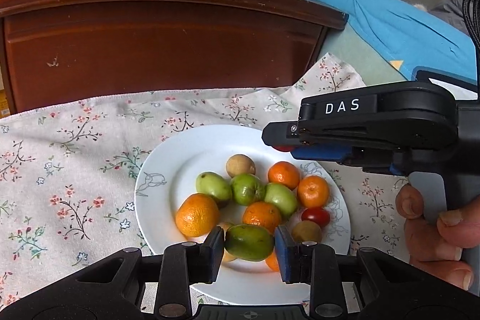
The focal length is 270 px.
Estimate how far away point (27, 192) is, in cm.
18.3
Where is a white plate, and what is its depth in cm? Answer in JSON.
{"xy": [166, 179], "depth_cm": 23.1}
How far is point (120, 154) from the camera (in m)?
0.246
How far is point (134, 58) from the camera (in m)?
0.274
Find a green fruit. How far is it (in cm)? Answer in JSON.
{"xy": [250, 243], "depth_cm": 13.8}
